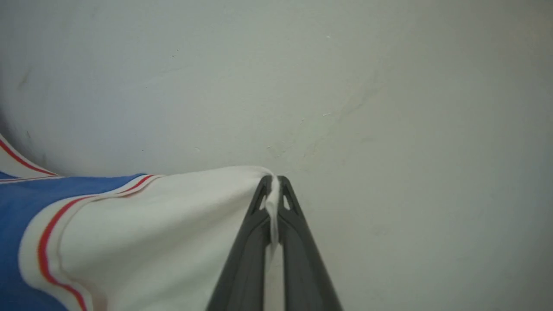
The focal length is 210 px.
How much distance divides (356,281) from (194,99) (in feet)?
0.85

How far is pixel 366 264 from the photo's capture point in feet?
0.78

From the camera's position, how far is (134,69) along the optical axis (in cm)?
16.6

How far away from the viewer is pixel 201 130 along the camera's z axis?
18.3 centimetres

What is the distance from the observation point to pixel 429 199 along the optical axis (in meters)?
0.21

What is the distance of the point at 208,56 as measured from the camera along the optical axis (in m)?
0.16

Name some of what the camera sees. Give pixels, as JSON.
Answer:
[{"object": "T-shirt", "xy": [151, 224]}]

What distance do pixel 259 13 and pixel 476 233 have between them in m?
0.31

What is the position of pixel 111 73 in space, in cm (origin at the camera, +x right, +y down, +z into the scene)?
(-12.9, -6.4, 16.6)

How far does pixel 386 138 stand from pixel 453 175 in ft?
0.27

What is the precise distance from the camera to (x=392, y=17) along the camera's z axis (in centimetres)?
15.7

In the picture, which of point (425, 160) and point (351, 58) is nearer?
point (351, 58)

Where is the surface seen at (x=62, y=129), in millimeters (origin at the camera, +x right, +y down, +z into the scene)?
(-185, -22, 181)

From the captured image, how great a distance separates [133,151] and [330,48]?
187mm

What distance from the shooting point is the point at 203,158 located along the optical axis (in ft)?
0.63

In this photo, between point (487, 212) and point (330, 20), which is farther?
point (487, 212)

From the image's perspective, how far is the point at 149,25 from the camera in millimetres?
156

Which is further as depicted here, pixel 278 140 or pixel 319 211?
pixel 319 211
